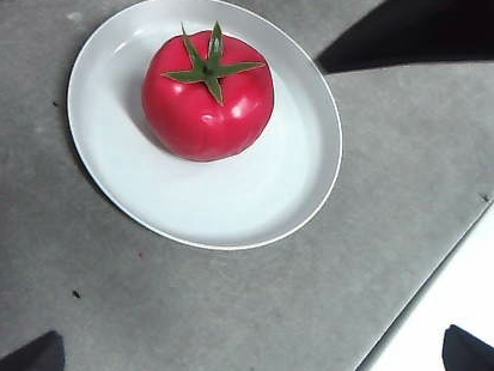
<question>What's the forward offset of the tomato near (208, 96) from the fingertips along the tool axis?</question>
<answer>206 mm.</answer>
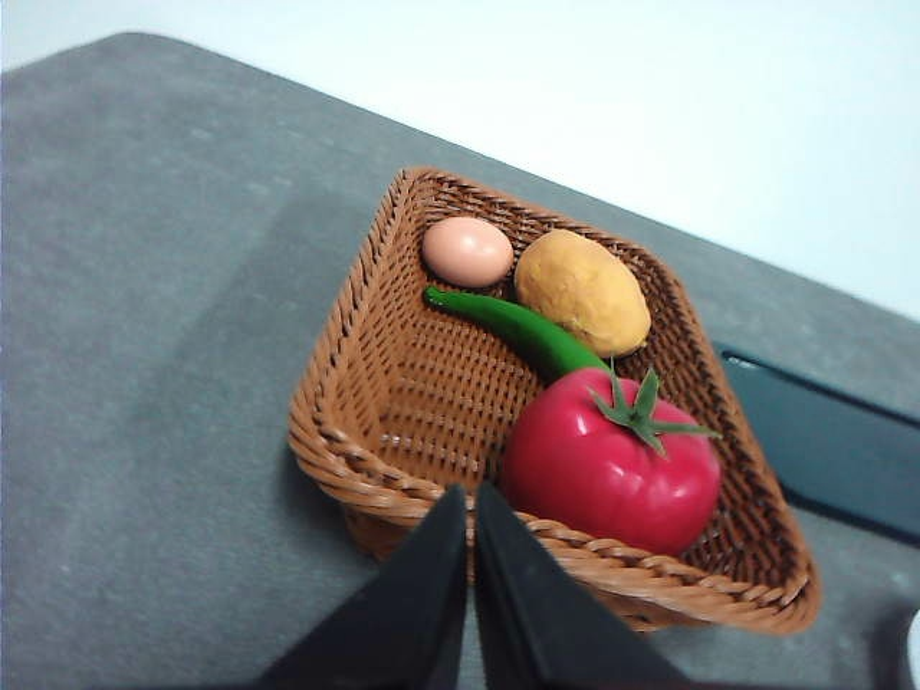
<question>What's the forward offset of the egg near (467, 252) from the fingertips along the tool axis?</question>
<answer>284 mm.</answer>
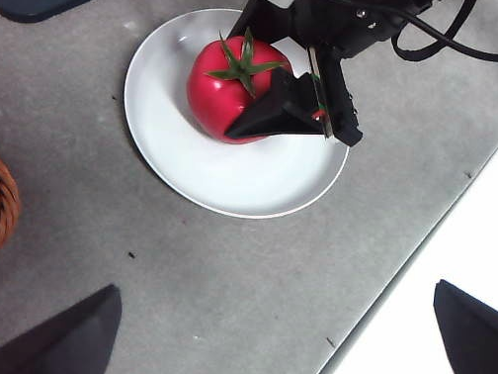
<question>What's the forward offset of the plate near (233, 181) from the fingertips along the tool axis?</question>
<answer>225 mm.</answer>
